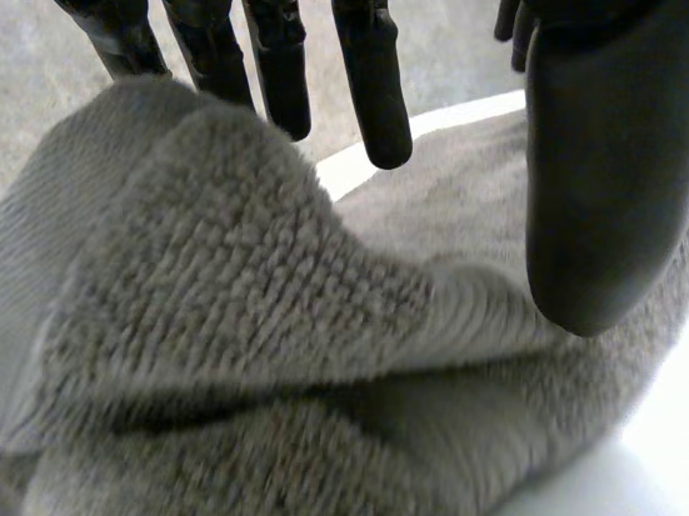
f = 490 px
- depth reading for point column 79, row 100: 0.561 metres
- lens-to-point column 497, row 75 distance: 1.039 metres
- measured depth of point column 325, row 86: 0.782 metres
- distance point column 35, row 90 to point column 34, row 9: 0.087 metres
